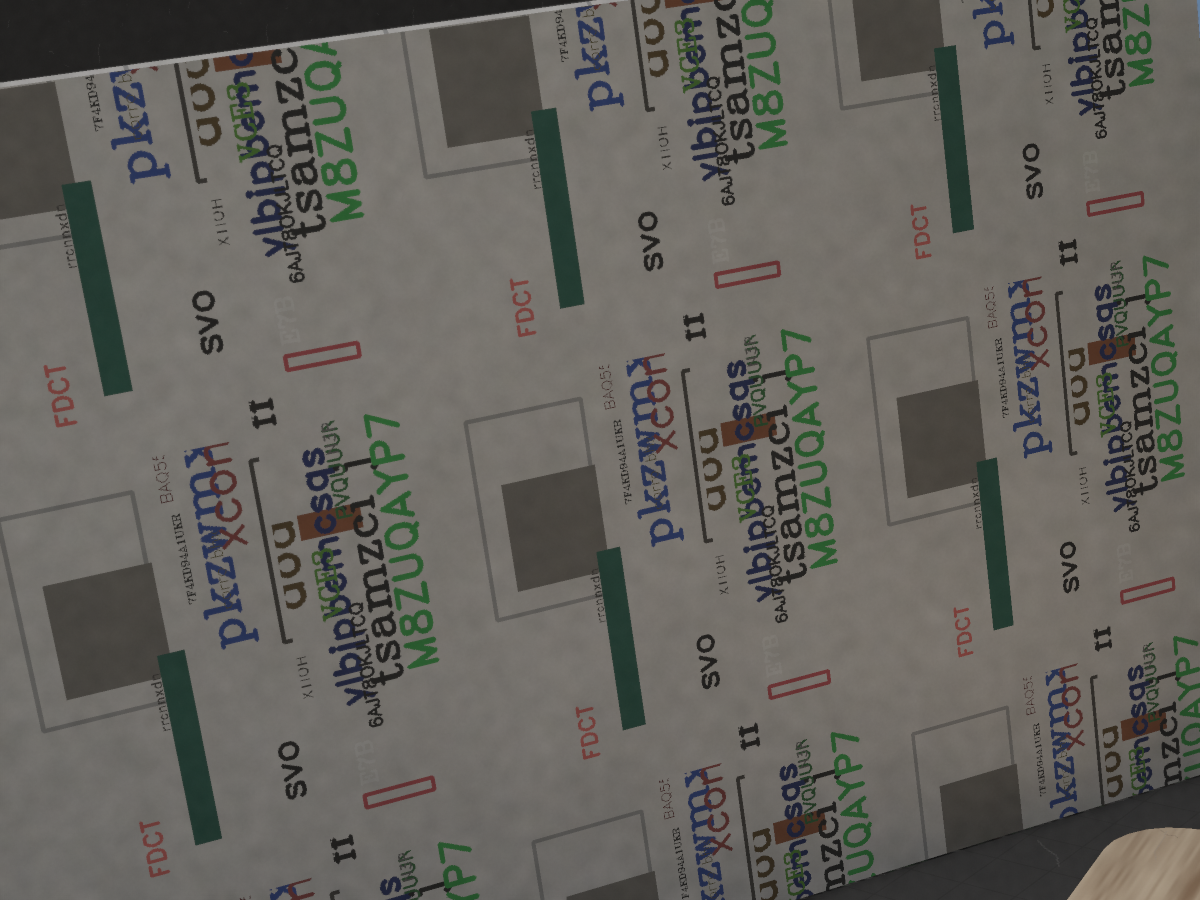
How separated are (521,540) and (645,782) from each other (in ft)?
0.187

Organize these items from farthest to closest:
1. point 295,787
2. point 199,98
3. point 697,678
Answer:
point 697,678 → point 295,787 → point 199,98

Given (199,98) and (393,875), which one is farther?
(393,875)

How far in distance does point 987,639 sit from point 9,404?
0.203 m

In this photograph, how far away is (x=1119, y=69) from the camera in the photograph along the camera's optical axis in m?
0.383

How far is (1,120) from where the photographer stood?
0.311m

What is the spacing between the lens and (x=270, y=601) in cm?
33.9

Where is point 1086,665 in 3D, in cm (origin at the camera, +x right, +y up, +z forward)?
(10.5, -4.7, 40.3)

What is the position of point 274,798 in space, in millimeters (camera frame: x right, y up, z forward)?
(-60, -65, 345)

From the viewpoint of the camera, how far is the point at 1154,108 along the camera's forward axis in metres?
0.387

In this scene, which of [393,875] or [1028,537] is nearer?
[393,875]

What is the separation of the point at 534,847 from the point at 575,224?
121mm

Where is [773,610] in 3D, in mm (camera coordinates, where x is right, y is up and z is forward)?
(35, -32, 375)

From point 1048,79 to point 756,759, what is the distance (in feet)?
0.493

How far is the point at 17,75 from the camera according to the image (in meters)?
0.498

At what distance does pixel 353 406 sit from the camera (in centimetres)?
33.9

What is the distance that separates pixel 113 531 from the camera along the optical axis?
32.8 centimetres

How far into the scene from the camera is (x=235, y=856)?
344 millimetres

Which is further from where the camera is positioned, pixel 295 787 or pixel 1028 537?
pixel 1028 537

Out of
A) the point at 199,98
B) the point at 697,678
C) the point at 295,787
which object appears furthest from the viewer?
the point at 697,678

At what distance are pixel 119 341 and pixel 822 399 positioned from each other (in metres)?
0.137

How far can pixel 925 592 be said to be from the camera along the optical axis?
38.6cm

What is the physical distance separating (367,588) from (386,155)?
7.9 centimetres
